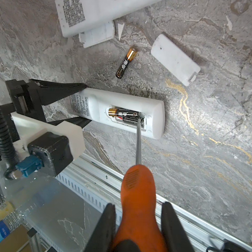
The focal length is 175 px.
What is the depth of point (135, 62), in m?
0.23
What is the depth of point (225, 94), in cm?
18.5
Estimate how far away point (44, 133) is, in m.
0.18
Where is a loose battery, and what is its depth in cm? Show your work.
Location: (126, 63)
Edge pixels: (117, 78), (135, 48)
Size in the image = sqrt((135 - 117)**2 + (78 - 48)**2) = 35 px
Actual size ~ 4.4 cm
Distance = focal length * actual size / size in the image = 175 * 4.4 / 35 = 22.0 cm
